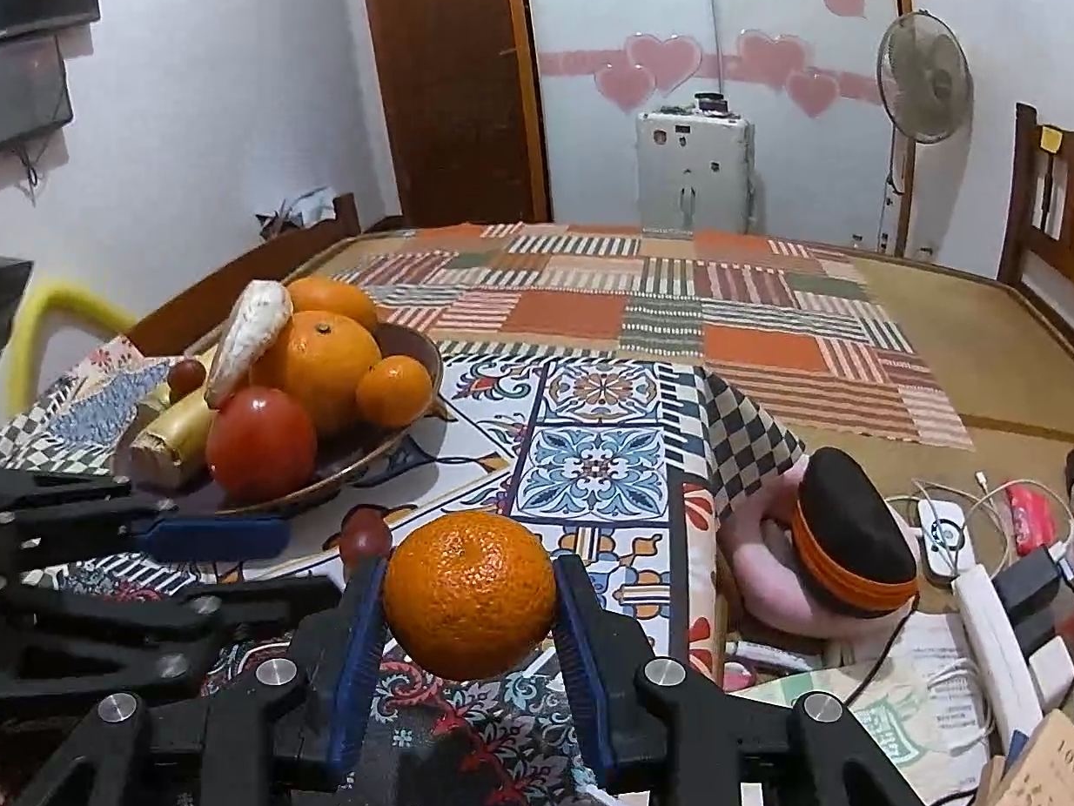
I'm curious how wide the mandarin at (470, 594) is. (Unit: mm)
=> 36
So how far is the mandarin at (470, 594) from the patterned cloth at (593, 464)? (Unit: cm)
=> 15.1
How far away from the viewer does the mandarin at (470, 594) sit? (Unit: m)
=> 0.100
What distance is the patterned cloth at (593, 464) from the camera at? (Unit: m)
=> 0.238
